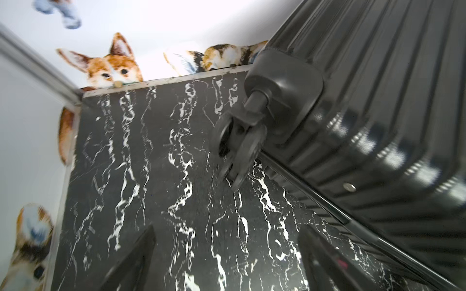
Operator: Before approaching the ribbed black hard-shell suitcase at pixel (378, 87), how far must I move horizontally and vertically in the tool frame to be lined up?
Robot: right by 124 mm and up by 65 mm
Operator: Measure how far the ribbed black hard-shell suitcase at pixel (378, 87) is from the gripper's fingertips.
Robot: 159 mm
